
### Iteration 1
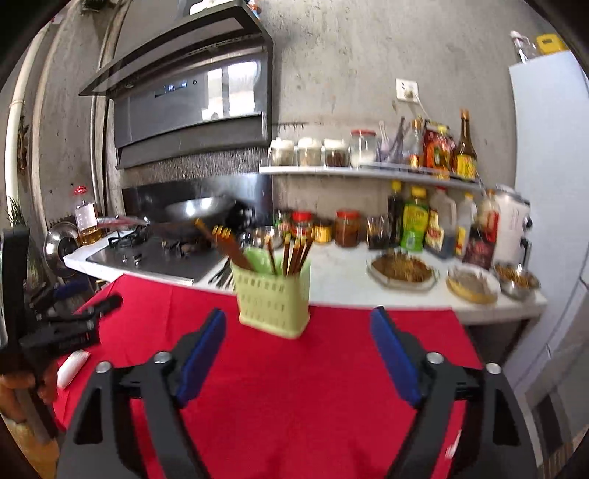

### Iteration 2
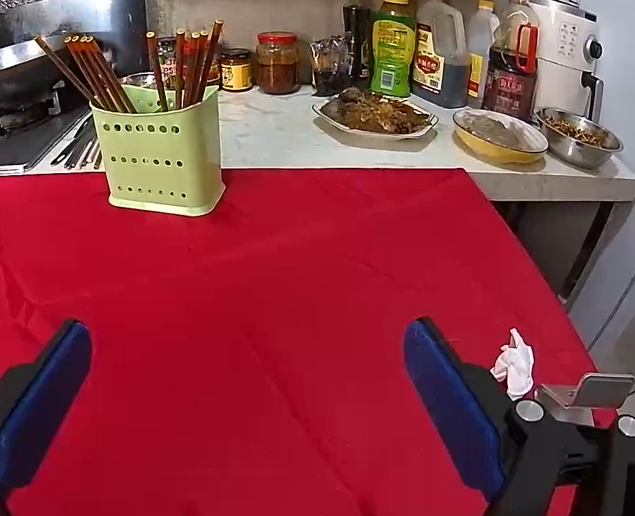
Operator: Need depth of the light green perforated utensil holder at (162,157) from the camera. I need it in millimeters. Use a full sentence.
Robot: The range from the camera to the light green perforated utensil holder at (162,157) is 418 millimeters.
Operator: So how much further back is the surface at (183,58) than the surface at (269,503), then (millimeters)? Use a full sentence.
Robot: The depth gap between the surface at (269,503) and the farther surface at (183,58) is 89 millimeters.
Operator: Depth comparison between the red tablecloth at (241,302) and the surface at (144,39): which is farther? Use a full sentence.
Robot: When the red tablecloth at (241,302) and the surface at (144,39) are compared by camera distance, the farther is the surface at (144,39).
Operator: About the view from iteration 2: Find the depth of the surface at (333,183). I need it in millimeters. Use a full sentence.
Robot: Measured from the camera, the surface at (333,183) is 537 millimeters away.
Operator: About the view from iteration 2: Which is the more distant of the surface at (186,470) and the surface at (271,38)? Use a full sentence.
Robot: Out of the surface at (186,470) and the surface at (271,38), the one further from the camera is the surface at (271,38).
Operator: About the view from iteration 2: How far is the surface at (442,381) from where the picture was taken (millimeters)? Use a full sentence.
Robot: The surface at (442,381) appears at a camera distance of 96 millimeters.
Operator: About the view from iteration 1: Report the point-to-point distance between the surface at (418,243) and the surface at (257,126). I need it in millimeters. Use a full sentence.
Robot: distance from the surface at (418,243) to the surface at (257,126) is roughly 748 millimeters
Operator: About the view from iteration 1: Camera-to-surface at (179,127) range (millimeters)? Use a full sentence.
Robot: The surface at (179,127) appears at a camera distance of 768 millimeters.
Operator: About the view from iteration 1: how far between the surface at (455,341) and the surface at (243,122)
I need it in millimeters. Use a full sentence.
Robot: The segment joining the surface at (455,341) and the surface at (243,122) has a length of 946 millimeters.
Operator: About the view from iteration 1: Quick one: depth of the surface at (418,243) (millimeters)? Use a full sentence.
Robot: The distance between the lens and the surface at (418,243) is 773 millimeters.
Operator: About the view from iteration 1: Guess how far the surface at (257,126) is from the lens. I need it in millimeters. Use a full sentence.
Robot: From the look of it, the surface at (257,126) is 750 millimeters from the camera.
